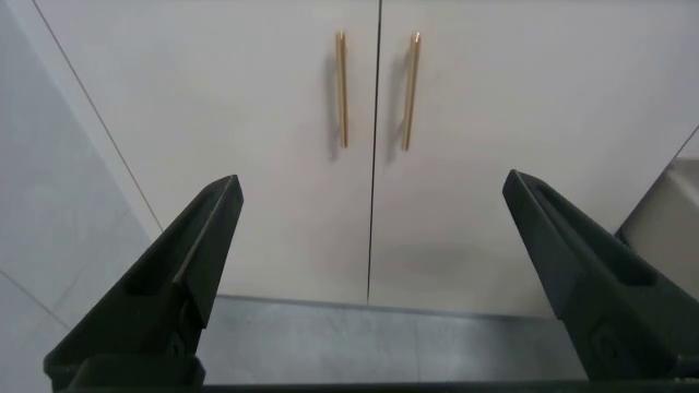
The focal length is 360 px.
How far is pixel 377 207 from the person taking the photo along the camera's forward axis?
1.799ft

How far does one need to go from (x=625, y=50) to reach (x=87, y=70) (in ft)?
1.928

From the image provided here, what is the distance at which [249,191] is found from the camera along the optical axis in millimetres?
544

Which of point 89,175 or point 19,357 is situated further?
point 89,175

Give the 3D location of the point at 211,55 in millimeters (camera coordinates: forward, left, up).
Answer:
(400, 150, 159)

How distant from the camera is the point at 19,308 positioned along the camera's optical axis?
0.427 m

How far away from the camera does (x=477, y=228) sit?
56.4cm

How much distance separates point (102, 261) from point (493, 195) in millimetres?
584

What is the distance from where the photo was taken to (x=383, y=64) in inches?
15.37

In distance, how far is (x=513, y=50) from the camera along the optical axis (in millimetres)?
370

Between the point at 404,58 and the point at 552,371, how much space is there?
28.05 inches

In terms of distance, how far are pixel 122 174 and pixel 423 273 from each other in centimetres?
51.6

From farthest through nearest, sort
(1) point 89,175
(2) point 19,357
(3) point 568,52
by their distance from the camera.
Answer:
1. (1) point 89,175
2. (2) point 19,357
3. (3) point 568,52

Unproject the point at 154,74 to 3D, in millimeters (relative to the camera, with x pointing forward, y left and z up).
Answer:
(422, 225, 146)

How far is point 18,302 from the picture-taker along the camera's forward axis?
427 millimetres

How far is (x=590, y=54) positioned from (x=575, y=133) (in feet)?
0.327

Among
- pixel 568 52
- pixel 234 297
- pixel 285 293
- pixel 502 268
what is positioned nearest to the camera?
pixel 568 52

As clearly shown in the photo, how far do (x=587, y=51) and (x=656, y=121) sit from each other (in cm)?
13.7

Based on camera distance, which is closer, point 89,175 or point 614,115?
point 614,115

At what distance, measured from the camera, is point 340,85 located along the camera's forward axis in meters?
0.378

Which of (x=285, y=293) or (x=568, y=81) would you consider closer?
(x=568, y=81)

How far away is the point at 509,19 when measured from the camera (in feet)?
1.145

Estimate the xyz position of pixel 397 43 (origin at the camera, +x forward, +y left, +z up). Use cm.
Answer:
(37.3, -5.1, 16.1)
